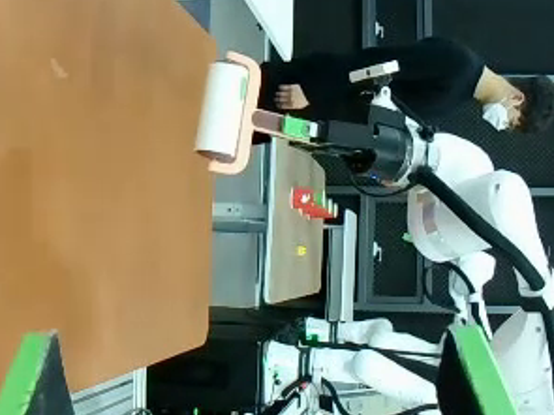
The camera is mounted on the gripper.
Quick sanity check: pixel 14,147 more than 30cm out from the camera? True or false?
true
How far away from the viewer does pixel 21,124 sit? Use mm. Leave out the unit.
650
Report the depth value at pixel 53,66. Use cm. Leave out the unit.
70.8
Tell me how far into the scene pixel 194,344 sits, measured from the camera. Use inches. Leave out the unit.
47.7
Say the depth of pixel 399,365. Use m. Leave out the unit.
2.196
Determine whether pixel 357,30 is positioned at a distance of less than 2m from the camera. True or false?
false
